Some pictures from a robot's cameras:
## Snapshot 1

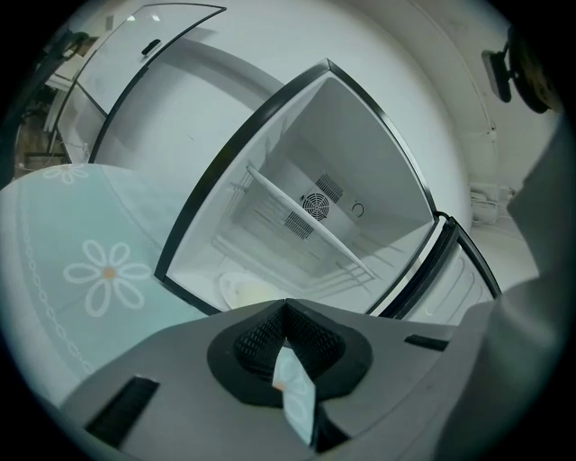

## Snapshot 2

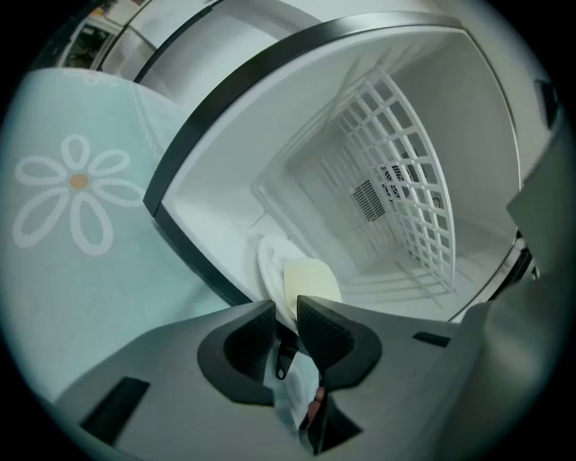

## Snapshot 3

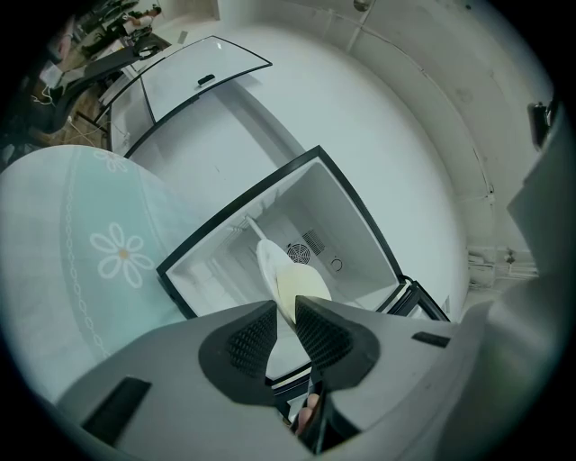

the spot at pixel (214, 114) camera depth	0.833 m
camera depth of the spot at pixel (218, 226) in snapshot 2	0.120 m
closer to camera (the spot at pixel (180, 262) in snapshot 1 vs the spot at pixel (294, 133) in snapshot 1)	the spot at pixel (180, 262) in snapshot 1
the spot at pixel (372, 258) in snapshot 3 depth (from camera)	0.313 m
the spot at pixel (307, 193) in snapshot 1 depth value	0.365 m
